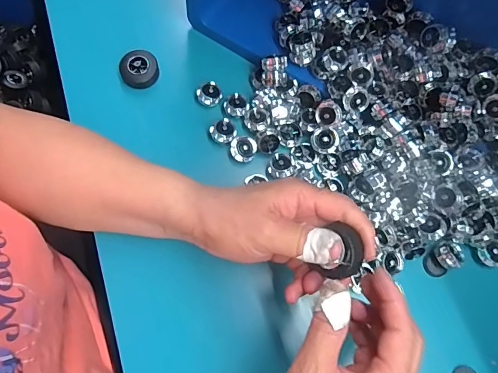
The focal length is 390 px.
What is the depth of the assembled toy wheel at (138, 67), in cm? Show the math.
Edge pixels: (118, 69), (159, 69)
Real size: about 4.2 cm
Apparent size = 159 - 118 = 41 px
Distance from the camera = focal length * real size / apparent size = 390 * 4.2 / 41 = 40.0 cm
